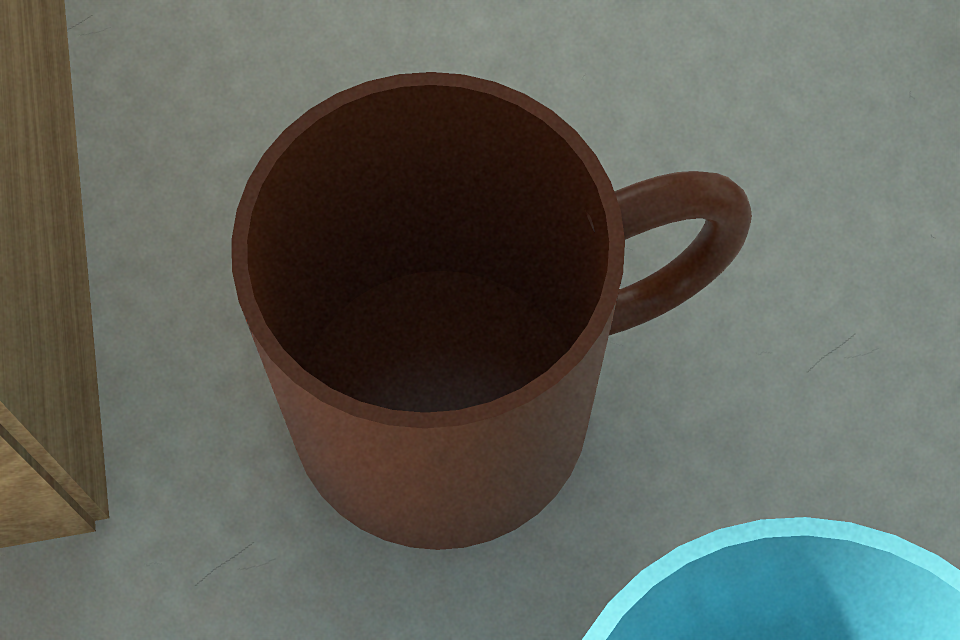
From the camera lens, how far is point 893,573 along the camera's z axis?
0.235 m

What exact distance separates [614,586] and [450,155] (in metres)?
0.111

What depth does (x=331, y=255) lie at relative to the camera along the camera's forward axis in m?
0.336

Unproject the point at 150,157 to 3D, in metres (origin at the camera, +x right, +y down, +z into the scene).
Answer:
(-0.089, -0.044, 0.386)

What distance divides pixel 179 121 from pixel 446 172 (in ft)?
0.343

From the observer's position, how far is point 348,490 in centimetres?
31.6

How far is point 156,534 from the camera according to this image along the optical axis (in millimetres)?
347

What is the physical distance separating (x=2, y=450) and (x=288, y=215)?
74 millimetres

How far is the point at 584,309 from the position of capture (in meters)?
0.324

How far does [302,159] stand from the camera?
11.43 inches

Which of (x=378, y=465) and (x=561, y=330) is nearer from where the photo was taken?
(x=378, y=465)

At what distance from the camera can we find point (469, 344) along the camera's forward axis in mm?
362

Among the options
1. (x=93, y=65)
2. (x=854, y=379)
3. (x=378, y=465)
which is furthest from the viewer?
(x=93, y=65)

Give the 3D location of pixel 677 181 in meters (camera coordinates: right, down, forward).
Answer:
(0.040, -0.028, 0.292)

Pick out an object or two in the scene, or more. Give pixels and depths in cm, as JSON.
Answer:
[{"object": "mug", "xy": [451, 296], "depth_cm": 36.7}]

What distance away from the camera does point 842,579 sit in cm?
24.4

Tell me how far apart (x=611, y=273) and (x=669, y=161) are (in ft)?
0.404

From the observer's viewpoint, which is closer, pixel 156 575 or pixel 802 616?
pixel 802 616
